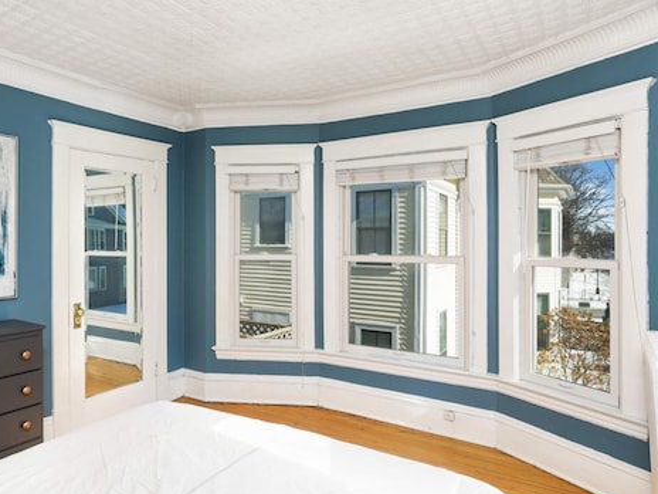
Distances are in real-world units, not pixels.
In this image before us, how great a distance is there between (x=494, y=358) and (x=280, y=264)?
184cm

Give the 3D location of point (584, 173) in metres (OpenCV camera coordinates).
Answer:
(1.51, -0.43, 2.99)

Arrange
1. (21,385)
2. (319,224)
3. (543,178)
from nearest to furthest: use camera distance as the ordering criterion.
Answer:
(21,385) < (543,178) < (319,224)

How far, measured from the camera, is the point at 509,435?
3.28m

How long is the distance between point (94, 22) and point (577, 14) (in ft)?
8.32

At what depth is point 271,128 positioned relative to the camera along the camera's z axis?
404cm

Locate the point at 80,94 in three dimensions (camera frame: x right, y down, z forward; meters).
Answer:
(-1.80, -1.10, 3.29)

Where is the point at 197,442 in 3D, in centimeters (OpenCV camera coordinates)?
(-49, 72, 172)

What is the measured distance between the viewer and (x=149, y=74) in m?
3.23

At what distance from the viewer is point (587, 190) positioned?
2.98 m

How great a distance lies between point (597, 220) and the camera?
2.93 meters

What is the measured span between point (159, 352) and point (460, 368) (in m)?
2.43

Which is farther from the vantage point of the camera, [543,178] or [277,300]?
[277,300]

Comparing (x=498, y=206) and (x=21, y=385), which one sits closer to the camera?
(x=21, y=385)

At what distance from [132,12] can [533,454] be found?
3469 millimetres

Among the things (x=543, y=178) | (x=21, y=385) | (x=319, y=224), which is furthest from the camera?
(x=319, y=224)

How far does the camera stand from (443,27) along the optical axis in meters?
2.70

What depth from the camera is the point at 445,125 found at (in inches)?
139

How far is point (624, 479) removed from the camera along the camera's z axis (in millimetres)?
2673

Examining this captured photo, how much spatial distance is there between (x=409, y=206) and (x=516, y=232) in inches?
33.8

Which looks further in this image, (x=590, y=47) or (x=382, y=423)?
(x=382, y=423)

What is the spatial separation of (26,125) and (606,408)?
391 cm

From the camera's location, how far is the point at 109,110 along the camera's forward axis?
3527 millimetres
